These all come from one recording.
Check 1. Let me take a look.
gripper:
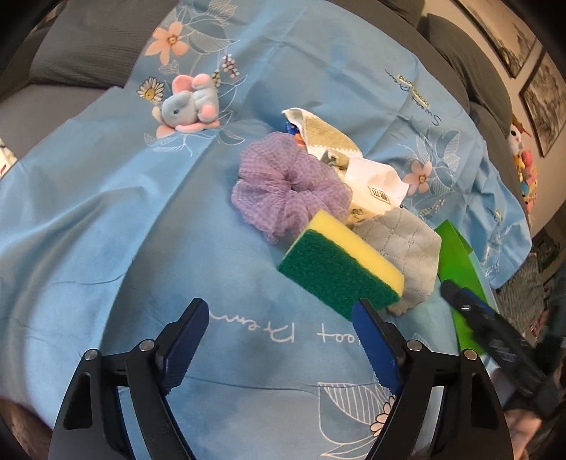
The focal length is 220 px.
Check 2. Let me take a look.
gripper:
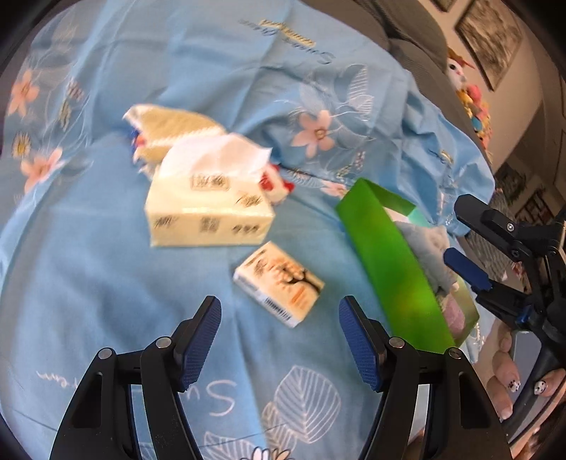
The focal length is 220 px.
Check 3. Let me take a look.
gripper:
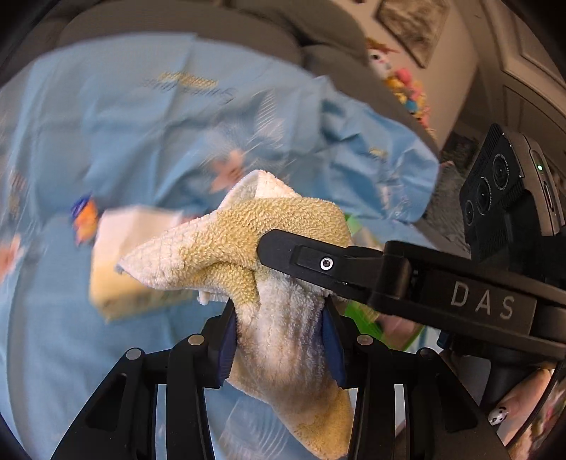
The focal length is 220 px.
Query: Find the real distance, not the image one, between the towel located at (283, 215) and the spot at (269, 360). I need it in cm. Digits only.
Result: 7
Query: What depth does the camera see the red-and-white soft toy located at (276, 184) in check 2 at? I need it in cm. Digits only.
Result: 29
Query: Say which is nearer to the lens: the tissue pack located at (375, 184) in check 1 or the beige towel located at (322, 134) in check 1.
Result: tissue pack
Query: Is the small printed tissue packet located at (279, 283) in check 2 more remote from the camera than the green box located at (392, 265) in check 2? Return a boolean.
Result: False
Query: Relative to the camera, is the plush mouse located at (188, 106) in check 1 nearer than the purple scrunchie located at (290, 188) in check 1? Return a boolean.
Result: False
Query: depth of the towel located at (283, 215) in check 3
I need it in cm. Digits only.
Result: 11
